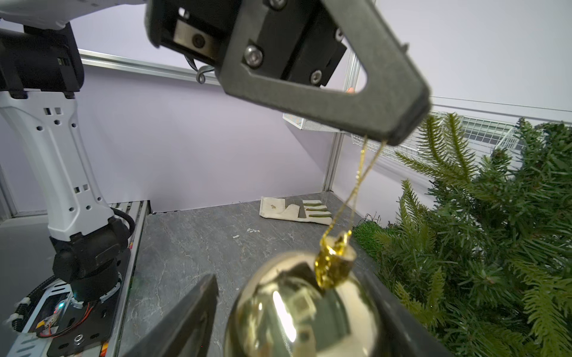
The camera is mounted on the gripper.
How far is it from the fingertips to the shiny gold ornament at (303, 302) in centimetres? -> 2.9 centimeters
